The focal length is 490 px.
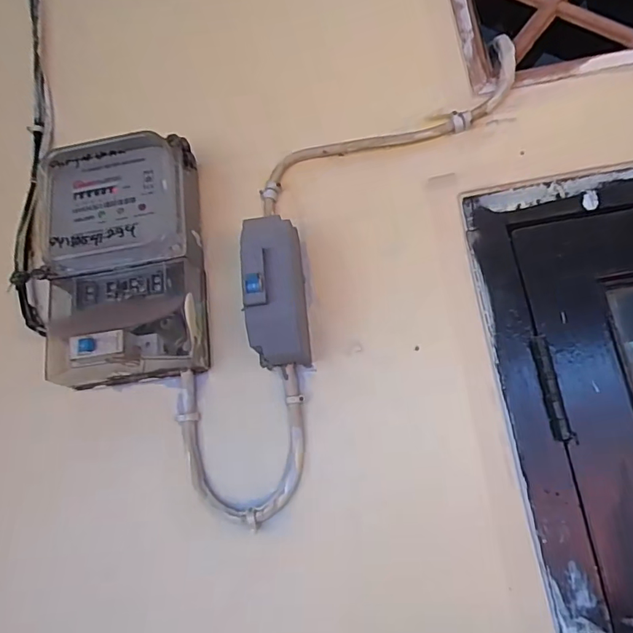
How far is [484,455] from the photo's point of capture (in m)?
0.39

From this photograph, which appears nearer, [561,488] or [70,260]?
[561,488]

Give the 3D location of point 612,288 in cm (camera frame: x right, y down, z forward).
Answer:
(24.7, -2.3, 41.1)

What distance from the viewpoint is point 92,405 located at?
50.3cm

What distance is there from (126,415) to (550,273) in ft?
1.46

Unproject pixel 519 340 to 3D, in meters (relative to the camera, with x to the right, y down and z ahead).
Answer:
(0.168, 0.020, 0.407)

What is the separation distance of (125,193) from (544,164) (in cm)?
37.8

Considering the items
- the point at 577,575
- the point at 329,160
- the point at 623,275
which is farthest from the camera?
the point at 329,160

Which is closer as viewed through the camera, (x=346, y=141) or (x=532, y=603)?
(x=532, y=603)

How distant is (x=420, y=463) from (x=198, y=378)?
0.20 m

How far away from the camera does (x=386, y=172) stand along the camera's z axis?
458 mm

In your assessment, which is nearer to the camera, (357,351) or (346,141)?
(357,351)

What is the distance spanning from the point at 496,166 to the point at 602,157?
91 mm

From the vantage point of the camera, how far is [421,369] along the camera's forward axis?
1.351 feet

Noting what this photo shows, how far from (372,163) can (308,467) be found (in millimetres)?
281

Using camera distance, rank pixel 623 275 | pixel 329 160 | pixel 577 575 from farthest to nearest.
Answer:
pixel 329 160 → pixel 623 275 → pixel 577 575

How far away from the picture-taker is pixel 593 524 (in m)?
0.36

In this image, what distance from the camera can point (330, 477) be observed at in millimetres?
396

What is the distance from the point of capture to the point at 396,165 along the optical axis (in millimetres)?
458

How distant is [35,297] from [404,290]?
1.154 ft

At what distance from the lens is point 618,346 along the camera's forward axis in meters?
0.40

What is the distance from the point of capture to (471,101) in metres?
0.47

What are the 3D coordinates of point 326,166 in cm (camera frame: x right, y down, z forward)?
(1.0, -14.3, 46.9)
